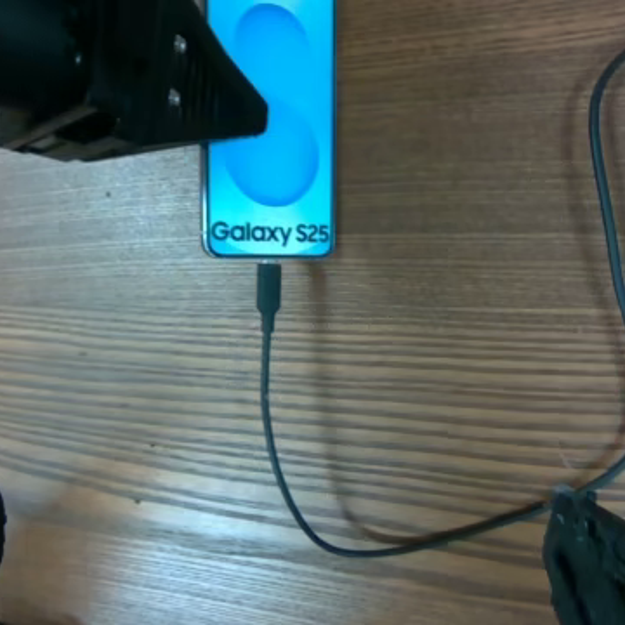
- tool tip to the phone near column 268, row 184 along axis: 207 millimetres
